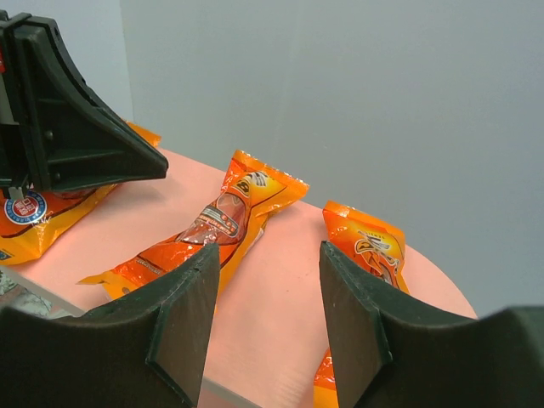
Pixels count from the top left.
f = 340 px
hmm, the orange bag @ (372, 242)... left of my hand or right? Right
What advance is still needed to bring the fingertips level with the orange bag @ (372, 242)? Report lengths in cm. About 5.8 cm
